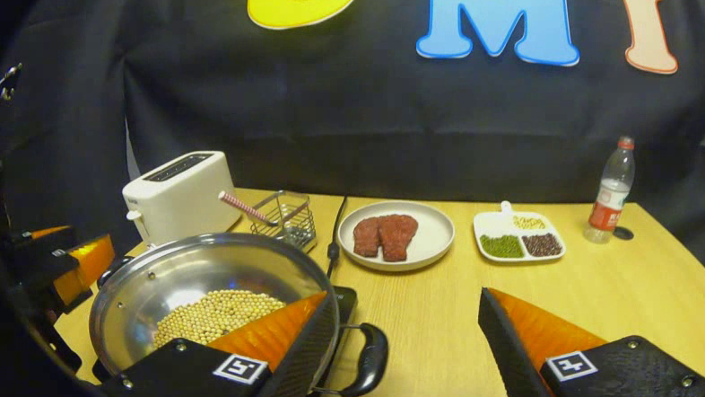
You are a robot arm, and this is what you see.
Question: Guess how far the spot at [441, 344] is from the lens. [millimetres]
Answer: Maybe 296 mm.

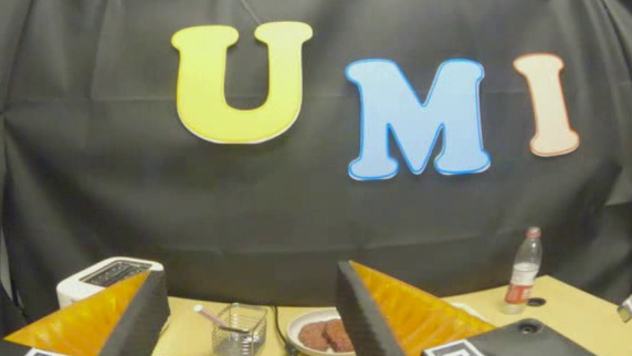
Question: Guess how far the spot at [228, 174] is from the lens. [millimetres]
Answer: Maybe 828 mm.

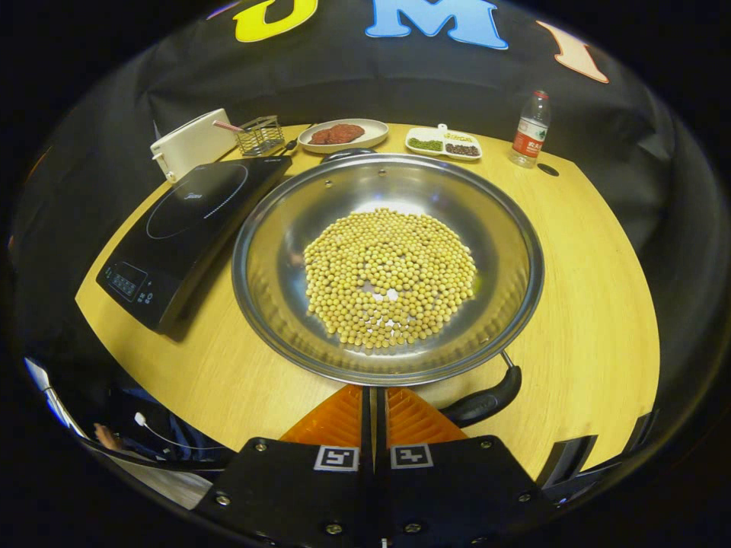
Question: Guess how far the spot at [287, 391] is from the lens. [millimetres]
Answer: Maybe 190 mm.

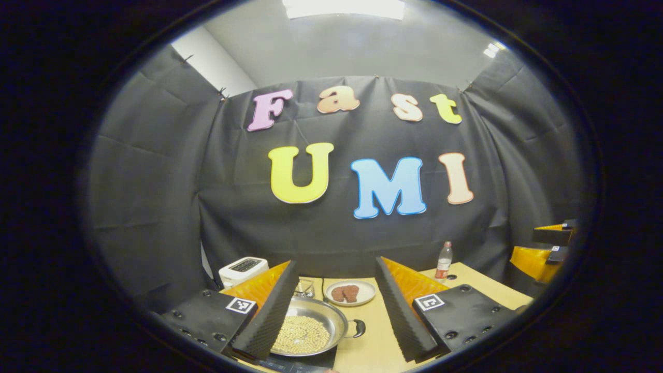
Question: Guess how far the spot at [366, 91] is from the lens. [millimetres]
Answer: Maybe 907 mm.

